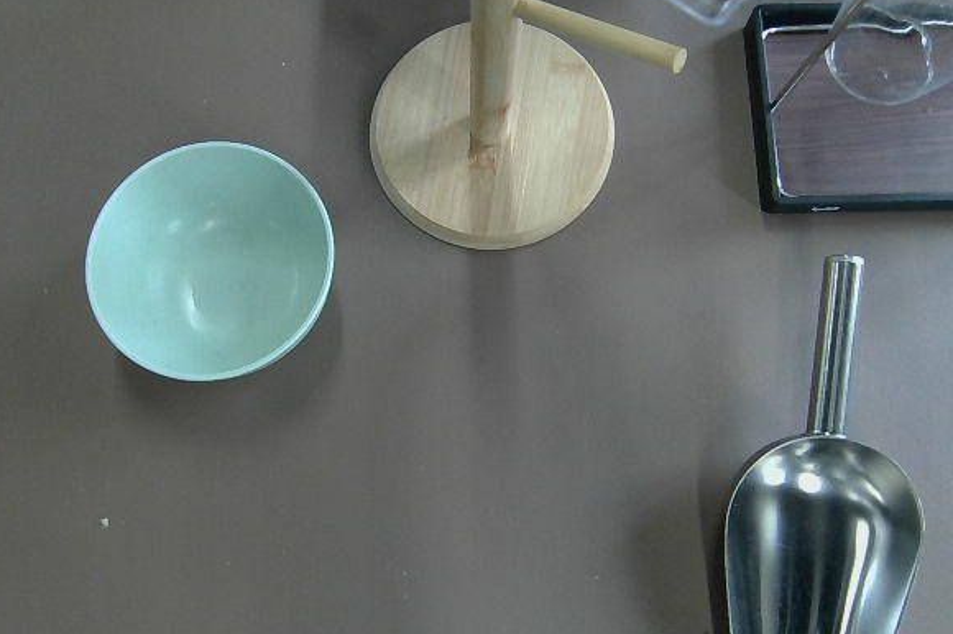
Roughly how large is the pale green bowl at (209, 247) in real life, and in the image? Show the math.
Physical span ≈ 13.3 cm
Opposite edges: (86, 261), (332, 261)
Apparent span = 332 - 86 = 246 px
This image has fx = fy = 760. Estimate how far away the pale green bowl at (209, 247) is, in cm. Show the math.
Distance from the camera = focal length · physical span / apparent span = 760 · 13.3 / 246 = 41.1 cm
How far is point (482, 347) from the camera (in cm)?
45.0
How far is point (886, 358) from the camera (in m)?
0.439
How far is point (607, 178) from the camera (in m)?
0.469
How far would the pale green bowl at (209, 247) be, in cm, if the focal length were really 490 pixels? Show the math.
Distance from the camera = focal length · physical span / apparent span = 490 · 13.3 / 246 = 26.5 cm
